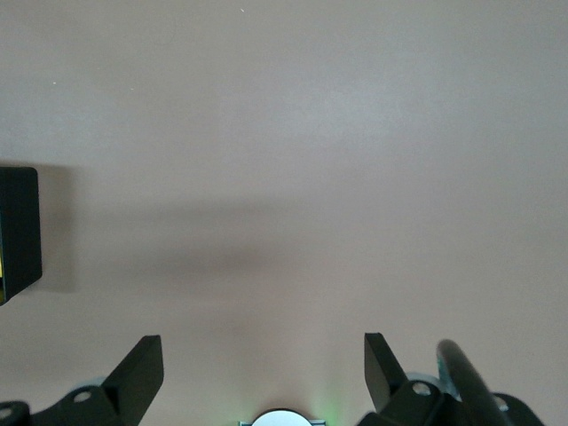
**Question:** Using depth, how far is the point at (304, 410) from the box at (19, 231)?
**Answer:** About 0.662 metres.

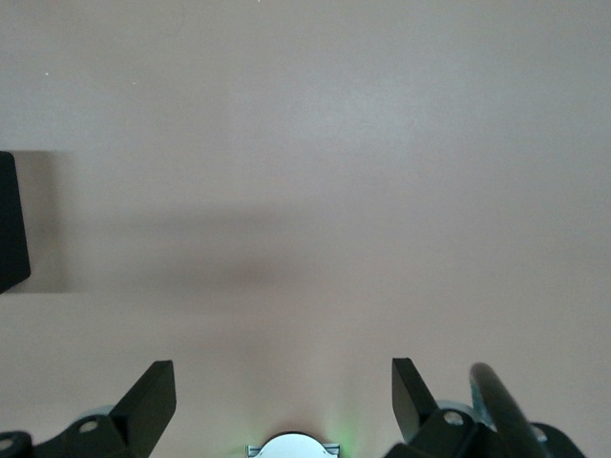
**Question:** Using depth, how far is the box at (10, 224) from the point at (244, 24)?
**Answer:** About 0.504 metres.

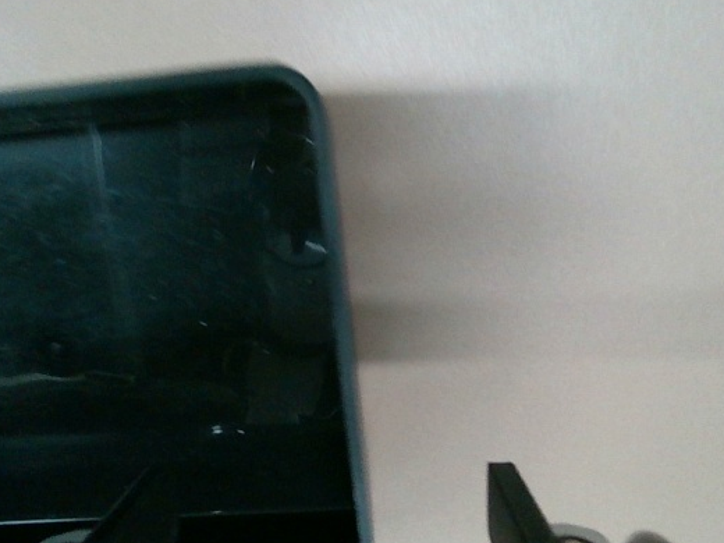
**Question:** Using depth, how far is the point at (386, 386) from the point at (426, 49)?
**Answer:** About 0.162 metres.

